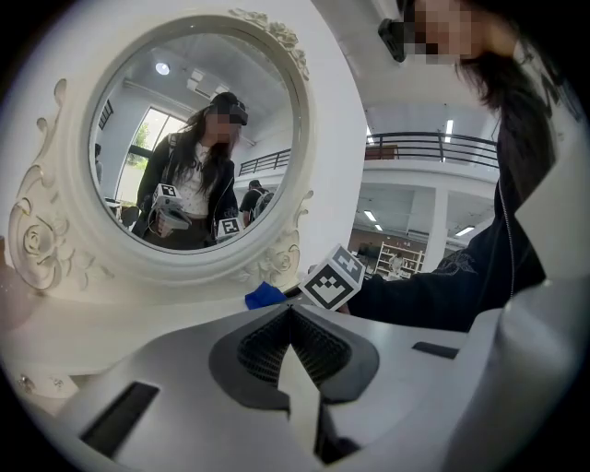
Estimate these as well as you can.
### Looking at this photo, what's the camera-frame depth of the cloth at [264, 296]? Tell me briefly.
It's about 28 cm away.

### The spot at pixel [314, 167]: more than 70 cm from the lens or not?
No

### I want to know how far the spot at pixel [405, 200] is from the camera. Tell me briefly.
Roughly 281 cm from the viewpoint.

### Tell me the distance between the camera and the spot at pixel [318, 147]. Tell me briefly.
41 cm from the camera.

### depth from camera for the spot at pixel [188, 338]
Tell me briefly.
Maybe 5 cm.

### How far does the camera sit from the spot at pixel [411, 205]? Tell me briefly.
284 cm from the camera.

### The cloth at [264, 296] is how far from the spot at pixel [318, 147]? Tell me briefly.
My estimate is 46 cm.

